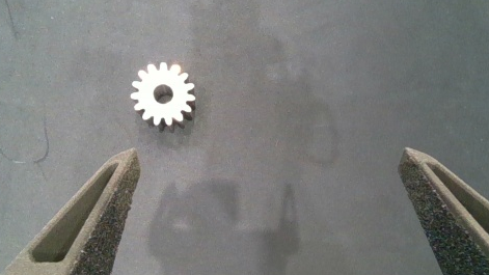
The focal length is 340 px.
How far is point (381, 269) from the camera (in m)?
0.317
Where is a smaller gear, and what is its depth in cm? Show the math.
Position in the image: (163, 97)
Opposite edges: (161, 123), (165, 62)
Span in pixels = sqrt((165 - 161)^2 + (123 - 62)^2) = 61 px
Actual span ≈ 4.8 cm
Distance = focal length * actual span / span in pixels = 340 * 4.8 / 61 = 26.8 cm
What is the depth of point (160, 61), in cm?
29.5
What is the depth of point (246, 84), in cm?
30.4
